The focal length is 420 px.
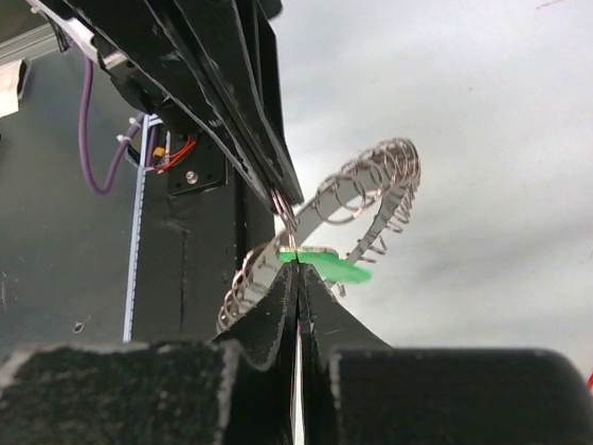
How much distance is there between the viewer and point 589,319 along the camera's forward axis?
0.293 m

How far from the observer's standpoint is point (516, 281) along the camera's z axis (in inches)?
12.58

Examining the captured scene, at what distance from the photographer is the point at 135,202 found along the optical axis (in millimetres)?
489

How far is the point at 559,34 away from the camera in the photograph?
391mm

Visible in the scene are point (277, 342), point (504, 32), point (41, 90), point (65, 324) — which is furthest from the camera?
point (41, 90)

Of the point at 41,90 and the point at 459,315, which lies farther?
the point at 41,90

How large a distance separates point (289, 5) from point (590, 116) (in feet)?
1.232

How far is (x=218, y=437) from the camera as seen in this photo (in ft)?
0.103

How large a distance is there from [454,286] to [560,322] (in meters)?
0.078

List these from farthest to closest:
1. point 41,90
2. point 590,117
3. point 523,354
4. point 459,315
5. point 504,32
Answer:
1. point 41,90
2. point 504,32
3. point 590,117
4. point 459,315
5. point 523,354

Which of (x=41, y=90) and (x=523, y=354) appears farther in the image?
(x=41, y=90)

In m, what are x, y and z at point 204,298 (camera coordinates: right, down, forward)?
(-0.089, 0.074, 0.405)

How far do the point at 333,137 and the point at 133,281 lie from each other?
0.261m

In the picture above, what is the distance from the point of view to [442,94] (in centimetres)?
40.8

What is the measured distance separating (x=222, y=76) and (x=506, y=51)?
0.377 meters

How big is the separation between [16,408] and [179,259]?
415 mm

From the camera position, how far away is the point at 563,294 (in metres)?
0.305

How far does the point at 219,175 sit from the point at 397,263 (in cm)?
21.4

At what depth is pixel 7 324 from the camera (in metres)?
0.480

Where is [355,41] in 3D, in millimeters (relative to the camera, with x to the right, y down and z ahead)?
(68, -208, 475)

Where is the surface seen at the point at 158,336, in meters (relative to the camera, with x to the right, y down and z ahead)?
(-0.136, 0.112, 0.406)

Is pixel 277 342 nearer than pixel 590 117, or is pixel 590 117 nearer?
pixel 277 342

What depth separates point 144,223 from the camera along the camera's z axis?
47.0 centimetres
